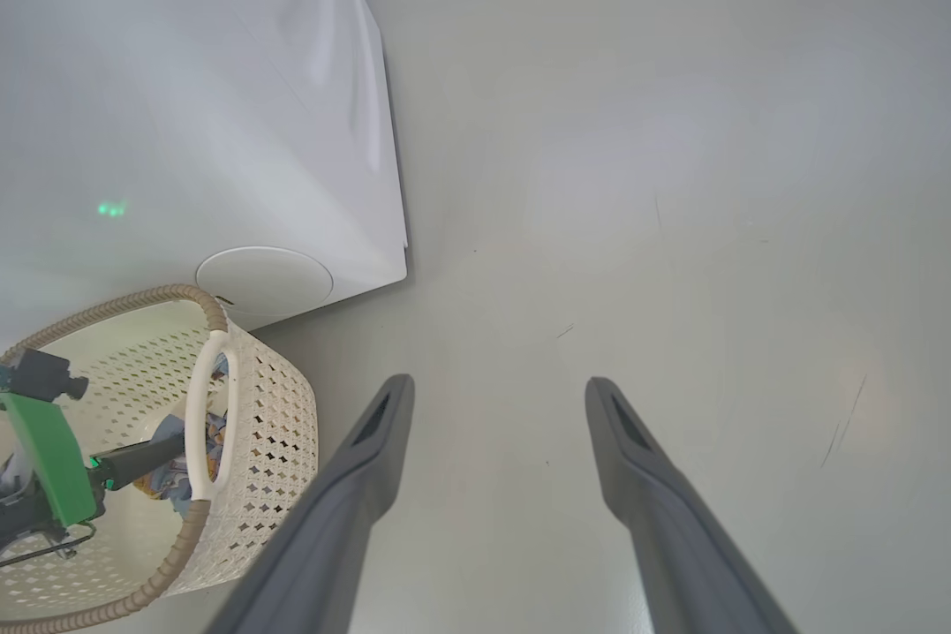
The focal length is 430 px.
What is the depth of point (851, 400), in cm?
29.5
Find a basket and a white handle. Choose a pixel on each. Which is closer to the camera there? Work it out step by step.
Basket: at (142, 343), depth ≈ 37.5 cm
White handle: at (221, 343), depth ≈ 28.4 cm
Depths: 28.4 < 37.5
Closer: white handle
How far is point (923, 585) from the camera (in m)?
0.247
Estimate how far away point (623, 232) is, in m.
0.394
